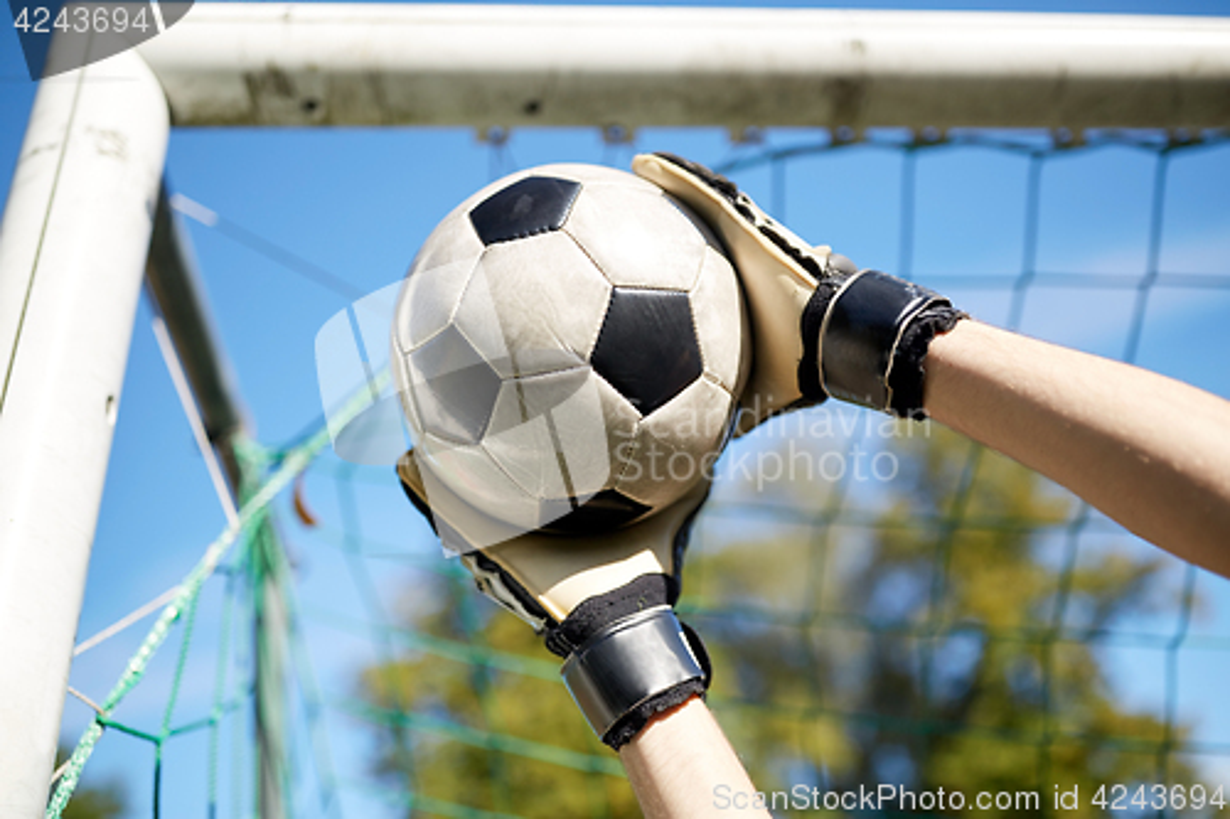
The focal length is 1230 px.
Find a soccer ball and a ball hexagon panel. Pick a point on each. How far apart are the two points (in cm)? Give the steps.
Soccer ball: pixel (571, 348), depth ~ 74.6 cm
Ball hexagon panel: pixel (535, 306), depth ~ 75.1 cm
Offset in the image plane ~ 3.4 cm
Depth offset = 75.1 - 74.6 = 0.5 cm
Total distance = sqrt(offset in the image plane**2 + depth offset**2) = sqrt(3.4**2 + 0.5**2) = 3.4 cm
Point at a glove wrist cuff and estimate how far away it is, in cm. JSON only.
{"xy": [879, 340], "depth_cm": 68.2}
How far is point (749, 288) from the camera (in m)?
0.793
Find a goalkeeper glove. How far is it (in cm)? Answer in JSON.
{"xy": [810, 308], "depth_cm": 74.1}
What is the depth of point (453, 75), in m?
0.978
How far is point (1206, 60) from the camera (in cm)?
100.7
